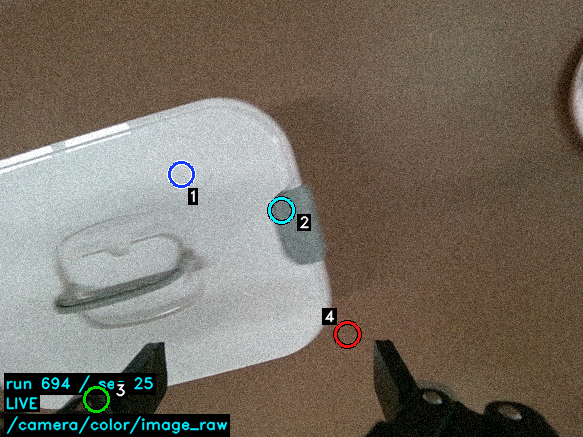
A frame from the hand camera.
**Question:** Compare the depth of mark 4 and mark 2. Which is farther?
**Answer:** mark 4

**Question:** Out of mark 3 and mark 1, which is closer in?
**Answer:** mark 3

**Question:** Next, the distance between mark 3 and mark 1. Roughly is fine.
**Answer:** 21 centimetres

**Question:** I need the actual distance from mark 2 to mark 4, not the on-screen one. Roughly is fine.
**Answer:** 28 centimetres

